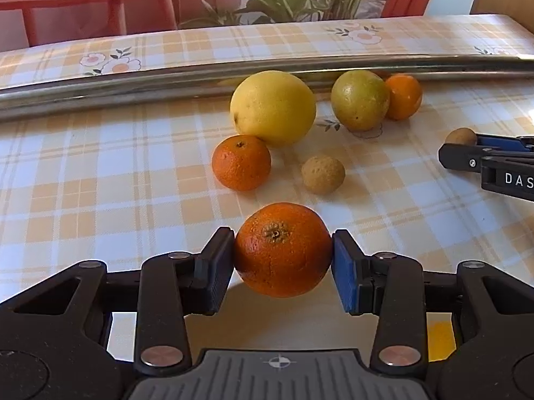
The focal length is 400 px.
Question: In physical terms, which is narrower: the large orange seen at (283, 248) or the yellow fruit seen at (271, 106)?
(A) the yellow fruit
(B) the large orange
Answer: B

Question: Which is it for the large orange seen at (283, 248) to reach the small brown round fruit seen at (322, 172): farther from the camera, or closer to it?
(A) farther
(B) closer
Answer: A

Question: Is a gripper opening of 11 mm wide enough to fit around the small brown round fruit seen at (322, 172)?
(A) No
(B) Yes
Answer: A

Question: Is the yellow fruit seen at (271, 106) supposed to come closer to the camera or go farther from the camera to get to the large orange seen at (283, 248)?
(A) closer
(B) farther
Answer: A

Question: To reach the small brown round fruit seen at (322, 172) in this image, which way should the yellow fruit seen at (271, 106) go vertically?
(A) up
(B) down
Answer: B

